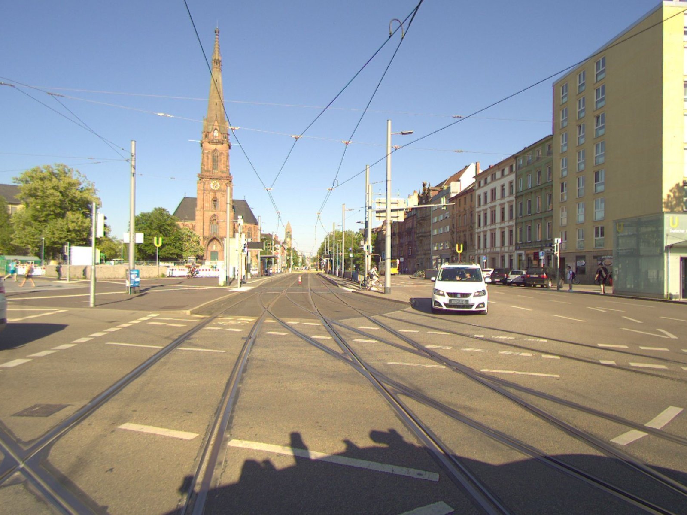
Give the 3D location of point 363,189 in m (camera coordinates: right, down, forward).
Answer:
(1.58, -5.07, 32.88)

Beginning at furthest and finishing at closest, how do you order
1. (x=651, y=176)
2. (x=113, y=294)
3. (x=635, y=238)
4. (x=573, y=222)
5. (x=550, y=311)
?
1. (x=573, y=222)
2. (x=651, y=176)
3. (x=635, y=238)
4. (x=113, y=294)
5. (x=550, y=311)

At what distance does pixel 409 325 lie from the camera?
35.6 feet

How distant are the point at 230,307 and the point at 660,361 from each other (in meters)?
12.4

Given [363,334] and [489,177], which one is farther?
[489,177]

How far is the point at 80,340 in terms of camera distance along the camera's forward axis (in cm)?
845

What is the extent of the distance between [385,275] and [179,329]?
14179 mm

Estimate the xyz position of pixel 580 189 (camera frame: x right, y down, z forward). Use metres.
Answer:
(25.02, -6.91, 45.13)

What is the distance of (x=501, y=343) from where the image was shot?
838 centimetres

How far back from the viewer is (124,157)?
71.8 feet

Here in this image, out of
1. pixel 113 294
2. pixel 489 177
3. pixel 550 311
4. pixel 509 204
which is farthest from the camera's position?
pixel 489 177

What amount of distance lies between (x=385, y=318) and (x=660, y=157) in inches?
1393

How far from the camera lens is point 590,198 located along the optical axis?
4386cm

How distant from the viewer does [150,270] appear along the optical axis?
155 ft

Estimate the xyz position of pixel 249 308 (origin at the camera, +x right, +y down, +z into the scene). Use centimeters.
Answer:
(-327, 172, 1464)

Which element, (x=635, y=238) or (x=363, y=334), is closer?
(x=363, y=334)

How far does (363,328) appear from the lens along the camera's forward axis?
33.7 ft

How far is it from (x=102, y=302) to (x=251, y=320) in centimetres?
840

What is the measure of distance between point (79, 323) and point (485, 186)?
219 feet

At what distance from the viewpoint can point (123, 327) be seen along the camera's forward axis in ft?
33.5

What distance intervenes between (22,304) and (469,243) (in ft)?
241

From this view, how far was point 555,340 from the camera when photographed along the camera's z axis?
349 inches

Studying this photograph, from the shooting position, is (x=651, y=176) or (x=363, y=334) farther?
(x=651, y=176)
